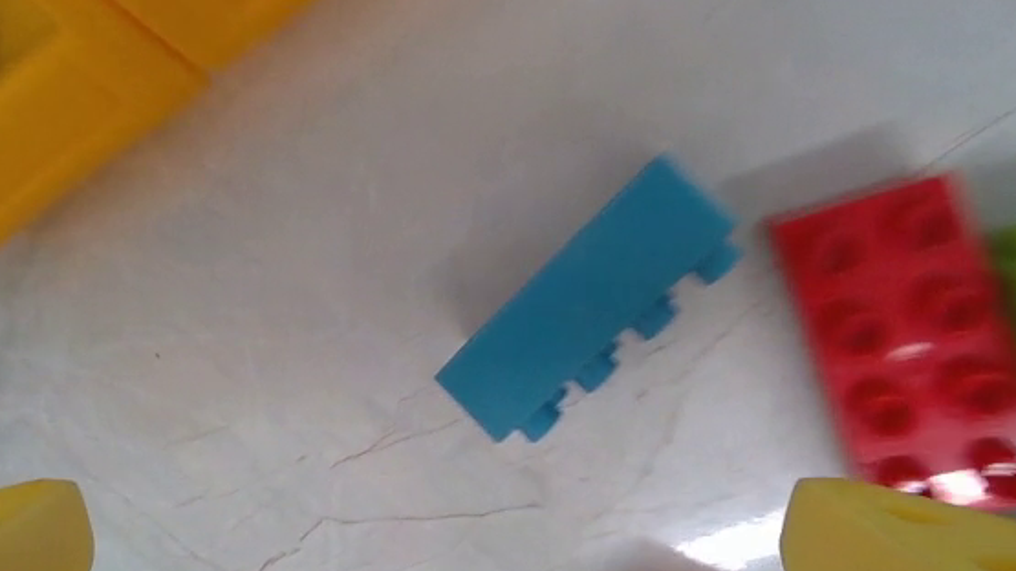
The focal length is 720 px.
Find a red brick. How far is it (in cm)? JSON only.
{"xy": [907, 335], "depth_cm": 13.4}
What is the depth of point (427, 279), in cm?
18.0
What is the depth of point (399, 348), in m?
0.18
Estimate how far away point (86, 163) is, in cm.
17.3
